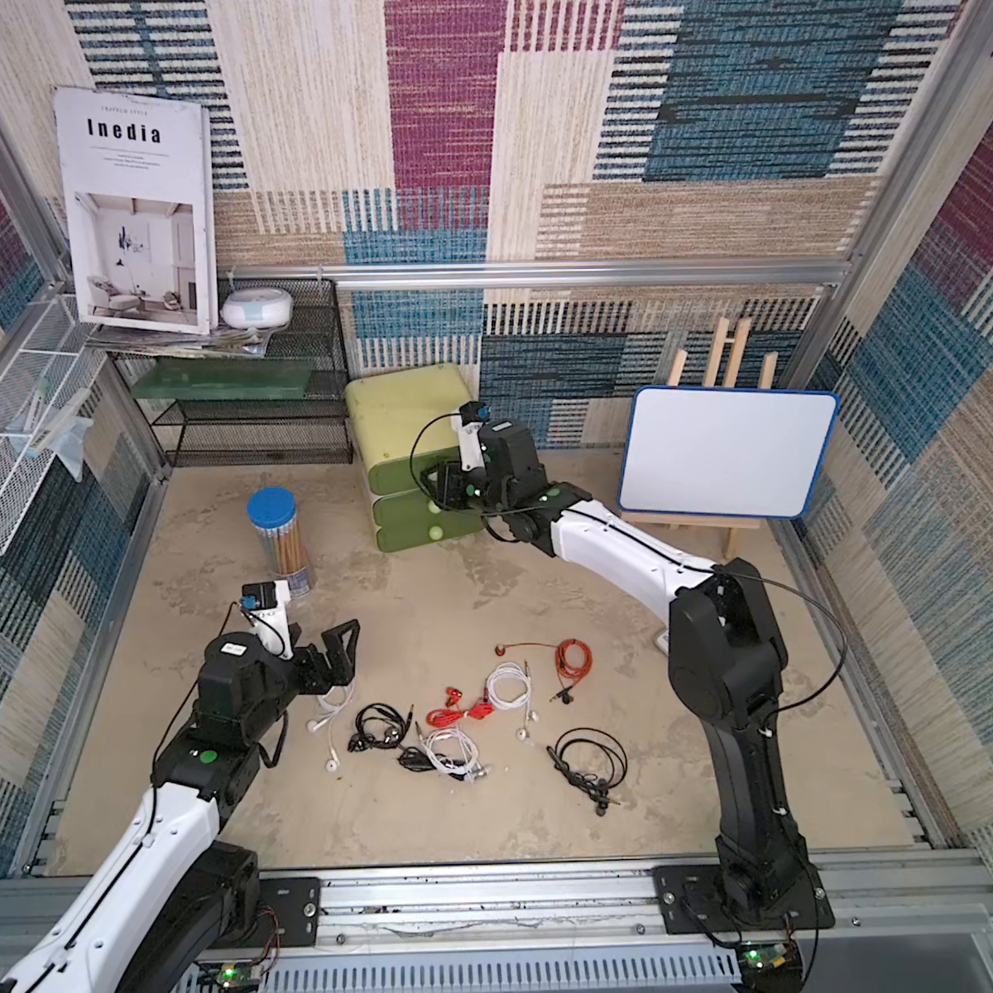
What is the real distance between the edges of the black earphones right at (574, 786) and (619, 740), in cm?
9.3
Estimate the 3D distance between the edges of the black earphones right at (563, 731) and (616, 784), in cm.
9.5
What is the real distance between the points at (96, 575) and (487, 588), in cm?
65.8
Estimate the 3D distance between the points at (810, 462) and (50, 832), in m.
1.201
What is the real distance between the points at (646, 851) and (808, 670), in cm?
38.2
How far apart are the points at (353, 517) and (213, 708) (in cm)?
59.2
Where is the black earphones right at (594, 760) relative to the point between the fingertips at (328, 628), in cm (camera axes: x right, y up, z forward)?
36.0, -18.9, 4.1
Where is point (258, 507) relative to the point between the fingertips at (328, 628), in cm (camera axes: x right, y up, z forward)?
-11.2, 16.0, 7.2
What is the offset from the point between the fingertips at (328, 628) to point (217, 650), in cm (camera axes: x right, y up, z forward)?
-7.6, 1.4, -19.9
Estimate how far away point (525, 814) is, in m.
0.822
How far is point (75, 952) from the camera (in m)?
0.439
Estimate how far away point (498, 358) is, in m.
1.111
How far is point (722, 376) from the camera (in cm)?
92.9
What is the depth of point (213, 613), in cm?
101.4
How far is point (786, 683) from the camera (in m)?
0.931
